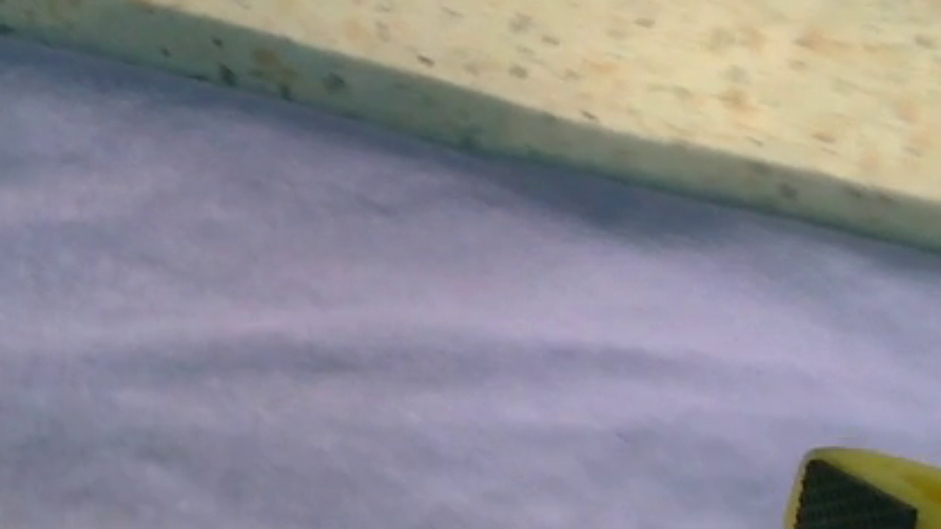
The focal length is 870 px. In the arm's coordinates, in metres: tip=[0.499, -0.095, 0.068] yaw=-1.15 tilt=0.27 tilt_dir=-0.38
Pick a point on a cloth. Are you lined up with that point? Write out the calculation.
Cloth: at (308, 407)
Going straight down, the gripper lands at: (294, 287)
Offset right in the picture ~ 0.003 m
Offset up in the picture ~ -0.023 m
Picture right, in the arm's axes = (cos(yaw), sin(yaw)) = (cos(-1.15), sin(-1.15)) = (0.408, -0.913)
Picture up, in the arm's axes = (-sin(yaw), cos(yaw)) = (0.913, 0.408)
Move = offset right * picture right + offset up * picture up = 0.003 * (0.408, -0.913) + (-0.023) * (0.913, 0.408) = (-0.020, -0.012) m
Goal = tip + move = (0.499, -0.095) + (-0.020, -0.012) = (0.479, -0.107) m
Distance to move = sqrt((-0.020)**2 + (-0.012)**2) = 0.023 m
Lined up (within 0.02 m)? 0.023 >= 0.02, so no
